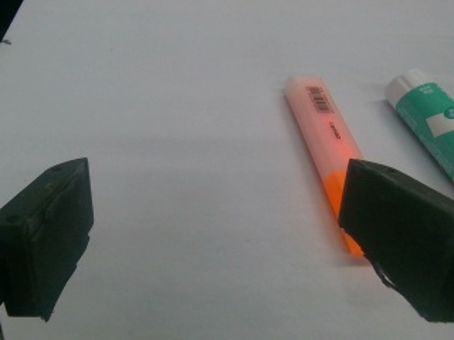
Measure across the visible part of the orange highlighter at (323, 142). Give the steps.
True size: about 2.3 cm
Opposite edges: (310, 148), (349, 132)
Size in the image = sqrt((349 - 310)^2 + (148 - 132)^2) = 42 px
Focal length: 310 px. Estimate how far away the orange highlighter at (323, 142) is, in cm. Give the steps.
Depth = focal length * true size / size in the image = 310 * 2.3 / 42 = 17.0 cm
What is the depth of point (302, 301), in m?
0.13
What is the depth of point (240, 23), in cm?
26.0
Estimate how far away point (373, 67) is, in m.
0.23
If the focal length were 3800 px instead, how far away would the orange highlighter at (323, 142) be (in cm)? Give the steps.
Depth = focal length * true size / size in the image = 3800 * 2.3 / 42 = 208.1 cm
